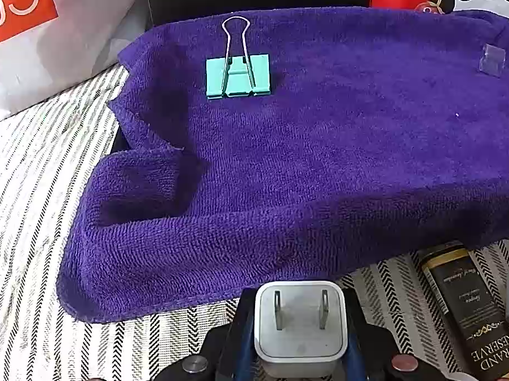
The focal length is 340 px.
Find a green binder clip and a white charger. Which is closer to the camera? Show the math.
Green binder clip: at (238, 77), depth ≈ 20.1 cm
White charger: at (299, 330), depth ≈ 9.2 cm
Depths: 9.2 < 20.1
Closer: white charger
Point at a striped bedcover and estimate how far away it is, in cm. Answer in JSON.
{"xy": [27, 300], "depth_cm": 12.1}
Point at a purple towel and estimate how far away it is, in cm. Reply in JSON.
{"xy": [359, 139], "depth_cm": 17.9}
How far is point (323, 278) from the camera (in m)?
0.129
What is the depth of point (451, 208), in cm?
11.4
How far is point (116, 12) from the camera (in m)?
0.228
